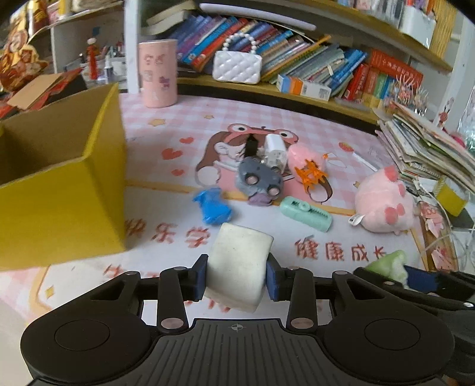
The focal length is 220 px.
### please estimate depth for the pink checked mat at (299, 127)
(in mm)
about 487 mm

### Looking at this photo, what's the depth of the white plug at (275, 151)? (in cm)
about 31.3 cm

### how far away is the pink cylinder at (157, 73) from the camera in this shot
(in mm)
about 414 mm

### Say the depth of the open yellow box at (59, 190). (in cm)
about 13.2 cm

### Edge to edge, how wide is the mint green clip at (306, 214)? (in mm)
about 25 mm

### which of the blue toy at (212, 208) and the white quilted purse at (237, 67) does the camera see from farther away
the white quilted purse

